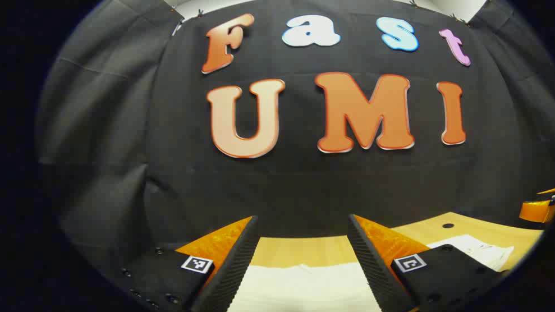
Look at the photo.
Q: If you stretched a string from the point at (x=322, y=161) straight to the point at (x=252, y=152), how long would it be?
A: Roughly 0.262 meters.
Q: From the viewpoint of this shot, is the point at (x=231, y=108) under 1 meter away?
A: Yes.
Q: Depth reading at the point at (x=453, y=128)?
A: Roughly 0.439 meters.
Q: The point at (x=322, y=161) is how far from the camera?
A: Roughly 0.626 meters.
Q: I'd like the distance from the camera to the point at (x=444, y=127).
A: Roughly 0.466 meters.
